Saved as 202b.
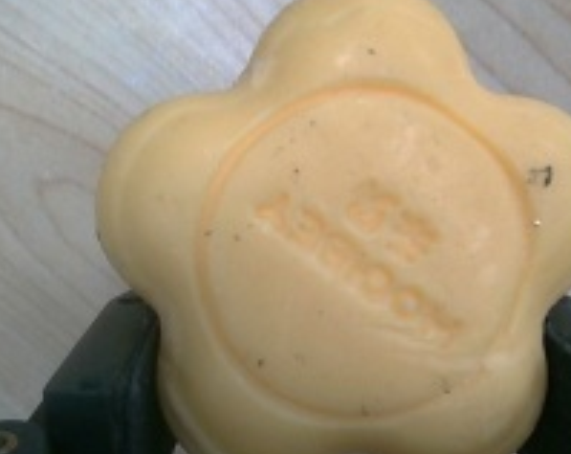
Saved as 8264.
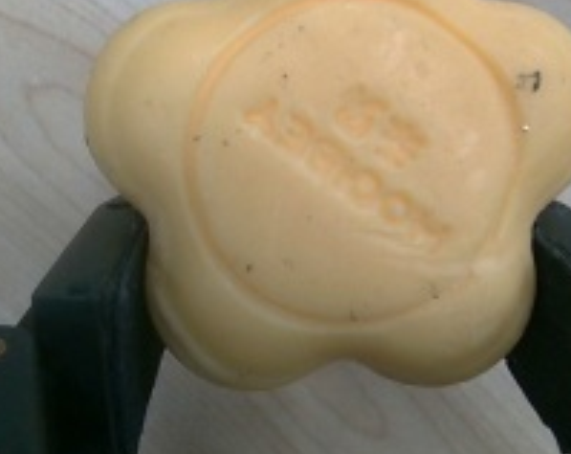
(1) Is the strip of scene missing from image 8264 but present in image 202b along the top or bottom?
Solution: Top.
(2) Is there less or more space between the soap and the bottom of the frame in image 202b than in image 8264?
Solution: Less.
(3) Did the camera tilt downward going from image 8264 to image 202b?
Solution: No.
